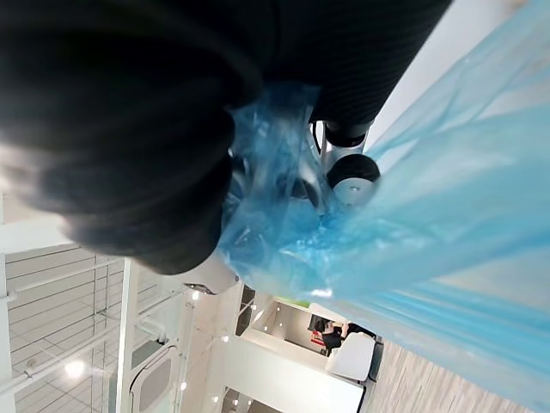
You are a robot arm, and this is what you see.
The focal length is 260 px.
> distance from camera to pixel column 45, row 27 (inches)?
1.5 inches.
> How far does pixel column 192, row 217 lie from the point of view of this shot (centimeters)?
7.2 centimeters.
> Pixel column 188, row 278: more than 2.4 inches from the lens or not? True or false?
True.
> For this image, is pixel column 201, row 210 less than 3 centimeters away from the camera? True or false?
False.
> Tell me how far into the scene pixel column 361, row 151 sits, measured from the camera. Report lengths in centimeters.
11.8 centimeters.
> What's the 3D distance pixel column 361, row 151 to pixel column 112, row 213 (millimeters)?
102 millimeters.
